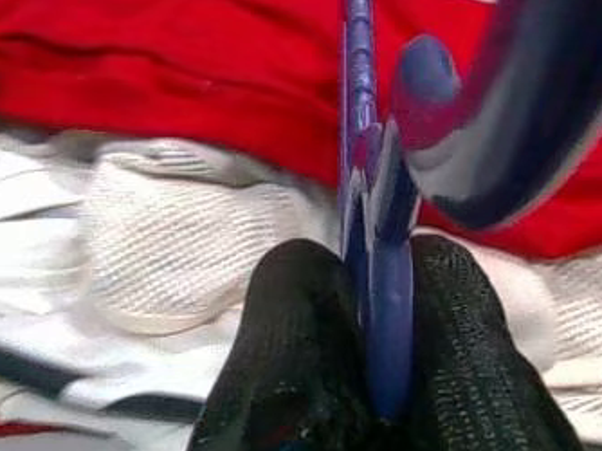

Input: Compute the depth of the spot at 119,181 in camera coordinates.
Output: approximately 24.1 cm
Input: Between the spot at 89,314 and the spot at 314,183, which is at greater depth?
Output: the spot at 314,183
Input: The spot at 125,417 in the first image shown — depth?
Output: approximately 20.5 cm
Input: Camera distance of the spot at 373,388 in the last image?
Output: approximately 6.6 cm
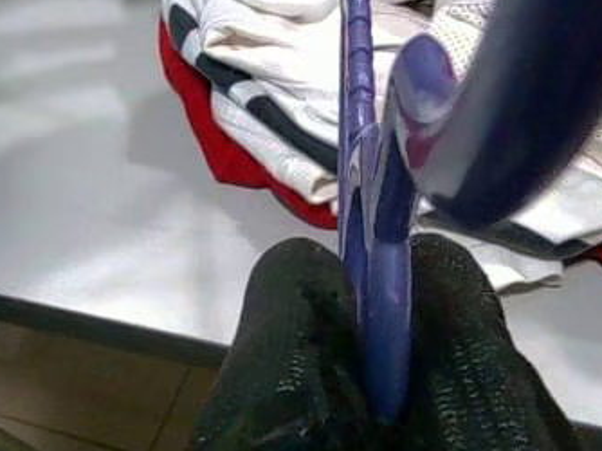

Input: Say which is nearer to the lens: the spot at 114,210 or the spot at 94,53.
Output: the spot at 114,210
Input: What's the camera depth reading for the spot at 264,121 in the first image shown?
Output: approximately 25.0 cm
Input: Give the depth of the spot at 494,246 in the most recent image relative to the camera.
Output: approximately 23.1 cm
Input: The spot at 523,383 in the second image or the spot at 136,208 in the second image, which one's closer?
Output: the spot at 523,383 in the second image
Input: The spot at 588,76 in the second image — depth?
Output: approximately 4.2 cm
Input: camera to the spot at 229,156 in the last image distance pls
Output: approximately 28.3 cm
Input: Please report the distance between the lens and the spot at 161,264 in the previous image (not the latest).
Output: approximately 22.5 cm
